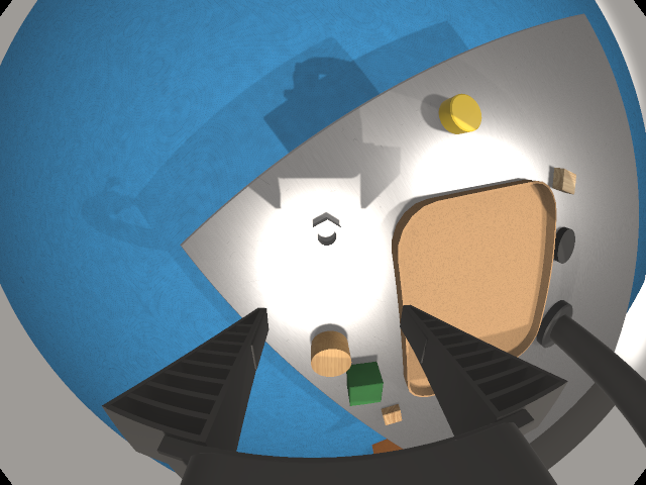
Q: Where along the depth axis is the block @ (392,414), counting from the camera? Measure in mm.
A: 292
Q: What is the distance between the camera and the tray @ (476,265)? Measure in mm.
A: 240
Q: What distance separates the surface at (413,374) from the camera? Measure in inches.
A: 11.1
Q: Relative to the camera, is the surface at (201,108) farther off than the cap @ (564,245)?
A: Yes
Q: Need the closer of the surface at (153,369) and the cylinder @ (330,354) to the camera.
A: cylinder @ (330,354)
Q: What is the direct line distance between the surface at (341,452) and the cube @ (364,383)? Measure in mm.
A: 2484
